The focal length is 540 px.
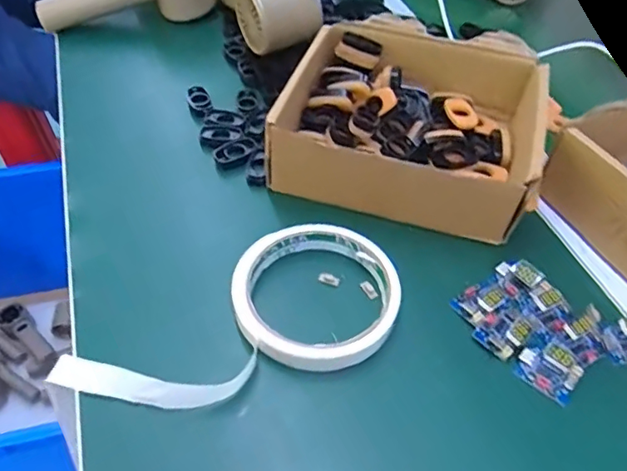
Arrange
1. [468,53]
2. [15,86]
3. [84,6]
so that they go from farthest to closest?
[15,86] > [84,6] > [468,53]

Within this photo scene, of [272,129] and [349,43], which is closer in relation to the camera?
[272,129]

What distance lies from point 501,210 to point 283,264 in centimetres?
13.4

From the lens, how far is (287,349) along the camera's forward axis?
28.1 cm

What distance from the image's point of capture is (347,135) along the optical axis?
36.8 cm

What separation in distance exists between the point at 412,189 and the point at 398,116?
0.087 metres

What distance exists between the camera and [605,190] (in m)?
0.327

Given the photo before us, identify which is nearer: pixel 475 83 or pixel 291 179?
pixel 291 179

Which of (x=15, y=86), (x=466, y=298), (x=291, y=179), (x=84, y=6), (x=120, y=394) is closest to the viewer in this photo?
(x=120, y=394)

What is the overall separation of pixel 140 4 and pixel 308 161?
282 mm

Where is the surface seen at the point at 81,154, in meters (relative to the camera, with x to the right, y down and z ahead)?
(-0.170, -0.059, 0.396)

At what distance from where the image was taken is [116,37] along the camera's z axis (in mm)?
495

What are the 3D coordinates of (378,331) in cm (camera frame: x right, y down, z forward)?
(3.4, 5.1, 28.5)

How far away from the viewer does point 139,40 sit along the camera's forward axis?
49.9 cm

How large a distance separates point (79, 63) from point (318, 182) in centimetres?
26.4

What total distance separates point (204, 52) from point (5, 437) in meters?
0.484

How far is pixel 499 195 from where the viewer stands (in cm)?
31.5

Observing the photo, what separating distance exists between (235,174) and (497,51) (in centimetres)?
21.1

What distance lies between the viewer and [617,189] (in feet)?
1.046

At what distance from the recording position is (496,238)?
1.121 ft

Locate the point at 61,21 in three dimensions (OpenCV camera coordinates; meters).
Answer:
(-0.232, -0.198, 0.499)

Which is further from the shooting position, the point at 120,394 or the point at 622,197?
the point at 622,197

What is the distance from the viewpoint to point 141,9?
0.504m
